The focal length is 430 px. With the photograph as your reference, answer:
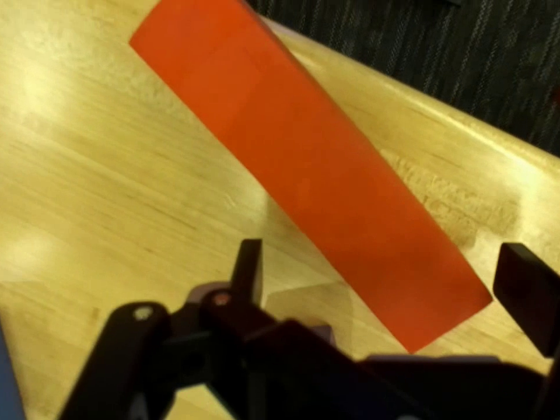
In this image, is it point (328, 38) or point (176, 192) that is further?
point (328, 38)

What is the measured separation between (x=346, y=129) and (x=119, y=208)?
119 millimetres

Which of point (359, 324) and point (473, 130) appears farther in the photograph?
point (359, 324)

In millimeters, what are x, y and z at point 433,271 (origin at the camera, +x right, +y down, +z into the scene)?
(53, 21, 145)

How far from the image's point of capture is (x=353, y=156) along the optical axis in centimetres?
13.9

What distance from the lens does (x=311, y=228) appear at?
148 millimetres

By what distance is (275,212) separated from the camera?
0.625ft

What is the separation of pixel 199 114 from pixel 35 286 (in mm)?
142

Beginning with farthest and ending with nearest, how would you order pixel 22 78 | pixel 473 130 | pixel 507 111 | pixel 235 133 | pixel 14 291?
pixel 507 111 → pixel 14 291 → pixel 22 78 → pixel 473 130 → pixel 235 133

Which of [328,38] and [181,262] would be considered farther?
[328,38]

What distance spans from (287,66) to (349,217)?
2.11 inches

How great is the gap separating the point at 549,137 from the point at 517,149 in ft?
3.551

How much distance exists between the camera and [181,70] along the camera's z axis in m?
0.143

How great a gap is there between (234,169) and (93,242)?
8.0 cm

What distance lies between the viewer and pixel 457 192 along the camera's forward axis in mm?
174

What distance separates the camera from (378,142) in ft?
0.574

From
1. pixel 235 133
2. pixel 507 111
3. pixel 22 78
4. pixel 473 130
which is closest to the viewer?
pixel 235 133

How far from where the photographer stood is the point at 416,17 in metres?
1.041

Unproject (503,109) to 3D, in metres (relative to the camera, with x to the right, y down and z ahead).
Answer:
(0.570, -0.257, 1.061)

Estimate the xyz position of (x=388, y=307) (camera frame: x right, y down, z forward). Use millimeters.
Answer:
(39, 35, 151)

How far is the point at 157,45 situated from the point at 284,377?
0.367ft

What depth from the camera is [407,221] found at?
14.2 centimetres

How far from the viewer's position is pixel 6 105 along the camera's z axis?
0.200m
